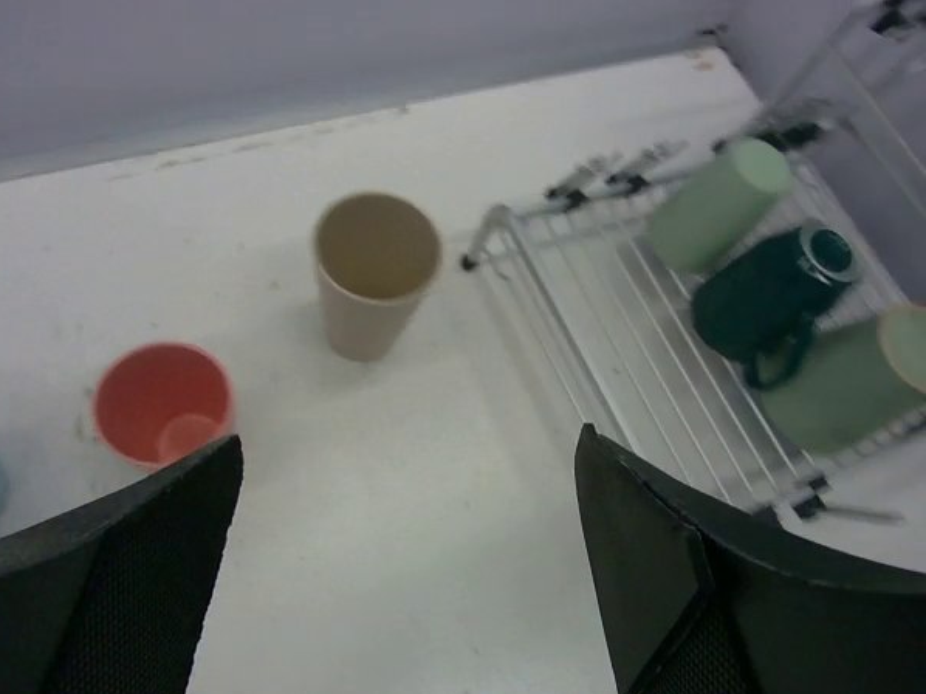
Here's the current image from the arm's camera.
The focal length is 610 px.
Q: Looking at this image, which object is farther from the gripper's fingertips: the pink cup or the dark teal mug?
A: dark teal mug
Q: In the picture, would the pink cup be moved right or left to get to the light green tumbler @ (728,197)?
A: right
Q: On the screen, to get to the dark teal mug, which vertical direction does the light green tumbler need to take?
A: down
